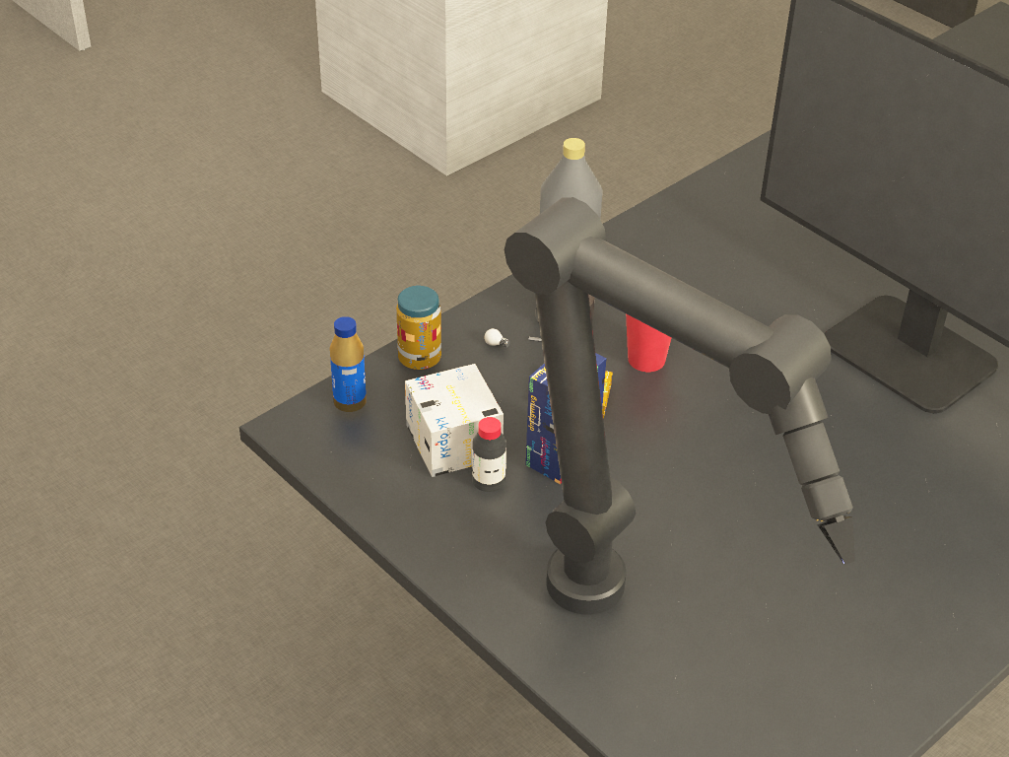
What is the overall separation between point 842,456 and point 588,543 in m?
0.488

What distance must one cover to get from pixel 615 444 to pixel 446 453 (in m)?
0.244

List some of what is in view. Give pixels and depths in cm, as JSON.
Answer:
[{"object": "bottle", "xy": [347, 367], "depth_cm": 219.4}]

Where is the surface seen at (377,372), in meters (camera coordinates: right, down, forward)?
(-0.184, -0.009, 2.315)

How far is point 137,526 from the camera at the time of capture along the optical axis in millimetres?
2994

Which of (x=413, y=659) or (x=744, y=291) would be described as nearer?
(x=744, y=291)

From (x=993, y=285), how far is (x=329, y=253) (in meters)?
1.799

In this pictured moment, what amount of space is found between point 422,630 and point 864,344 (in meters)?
0.962

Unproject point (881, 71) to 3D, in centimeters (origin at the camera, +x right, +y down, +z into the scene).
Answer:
(51.1, -41.6, 215.4)

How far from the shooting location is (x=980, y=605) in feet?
6.604

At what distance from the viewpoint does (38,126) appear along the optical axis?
13.027 feet

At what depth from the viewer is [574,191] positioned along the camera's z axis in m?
2.222

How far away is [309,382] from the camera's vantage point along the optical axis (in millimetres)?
3296

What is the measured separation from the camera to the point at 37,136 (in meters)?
3.939

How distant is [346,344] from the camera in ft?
7.139

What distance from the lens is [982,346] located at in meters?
2.381

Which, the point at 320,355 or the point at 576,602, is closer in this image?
the point at 576,602

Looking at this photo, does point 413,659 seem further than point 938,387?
Yes
